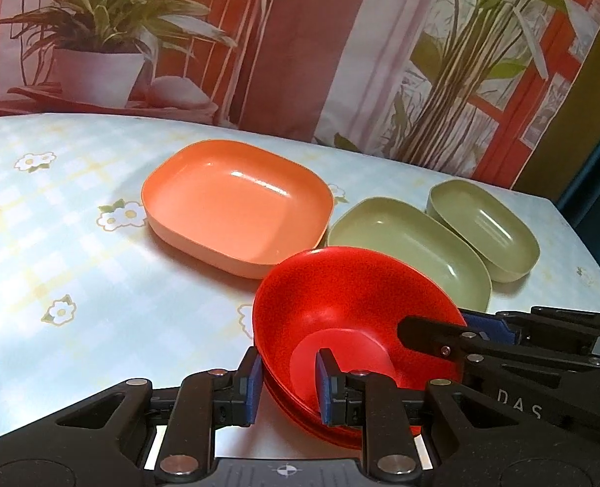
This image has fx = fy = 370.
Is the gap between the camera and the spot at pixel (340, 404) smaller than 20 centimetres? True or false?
True
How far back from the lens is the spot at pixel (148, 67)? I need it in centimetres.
I'd say 43.2 centimetres.
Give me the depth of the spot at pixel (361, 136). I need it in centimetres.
The depth is 55.3 centimetres.
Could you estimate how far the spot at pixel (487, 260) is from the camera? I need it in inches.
13.0 inches.
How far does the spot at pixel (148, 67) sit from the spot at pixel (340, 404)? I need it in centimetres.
I'd say 49.2 centimetres.
